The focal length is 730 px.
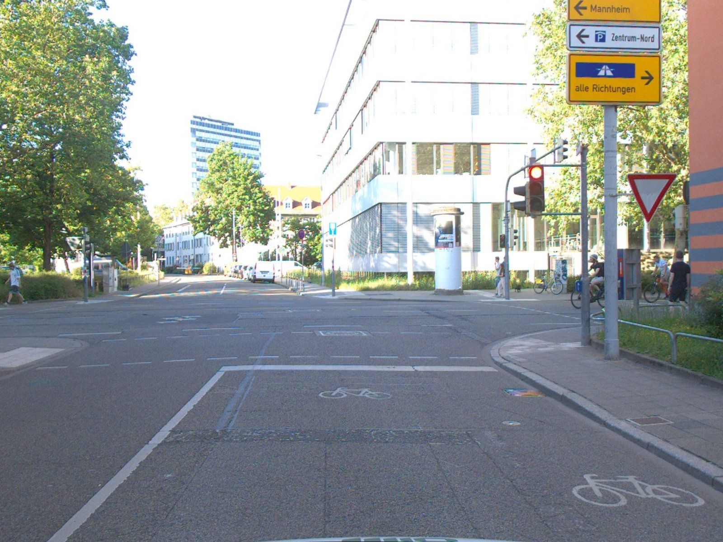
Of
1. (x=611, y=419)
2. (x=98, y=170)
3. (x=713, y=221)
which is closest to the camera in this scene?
(x=611, y=419)

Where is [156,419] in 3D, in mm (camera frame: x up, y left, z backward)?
(-1474, 2141, -7618)

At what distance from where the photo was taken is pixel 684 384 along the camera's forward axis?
9.01 metres

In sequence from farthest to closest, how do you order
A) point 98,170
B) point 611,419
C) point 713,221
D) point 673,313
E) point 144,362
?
point 98,170, point 713,221, point 673,313, point 144,362, point 611,419

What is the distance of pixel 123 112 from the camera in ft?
116

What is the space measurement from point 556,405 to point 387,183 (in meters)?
39.1

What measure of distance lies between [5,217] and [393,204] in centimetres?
2348

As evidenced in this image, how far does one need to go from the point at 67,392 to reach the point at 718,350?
8.67m

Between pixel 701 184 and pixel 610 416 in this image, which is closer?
pixel 610 416

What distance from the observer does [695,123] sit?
56.1 ft

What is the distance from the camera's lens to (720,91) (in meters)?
16.1

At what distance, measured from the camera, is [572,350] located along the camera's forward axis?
1270cm

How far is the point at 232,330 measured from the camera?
1758 cm

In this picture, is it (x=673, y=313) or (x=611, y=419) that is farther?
(x=673, y=313)

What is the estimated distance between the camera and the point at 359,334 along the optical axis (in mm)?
16299

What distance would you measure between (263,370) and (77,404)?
296cm

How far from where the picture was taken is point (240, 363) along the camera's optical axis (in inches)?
459

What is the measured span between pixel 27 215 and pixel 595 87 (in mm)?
41833

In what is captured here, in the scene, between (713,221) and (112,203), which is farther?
(112,203)

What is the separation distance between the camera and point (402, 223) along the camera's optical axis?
155ft

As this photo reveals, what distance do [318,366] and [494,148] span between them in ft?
128

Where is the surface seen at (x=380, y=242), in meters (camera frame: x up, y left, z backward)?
(1.80, -1.22, -47.62)

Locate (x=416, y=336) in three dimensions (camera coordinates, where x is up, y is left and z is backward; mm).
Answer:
(-1369, -1210, -15923)
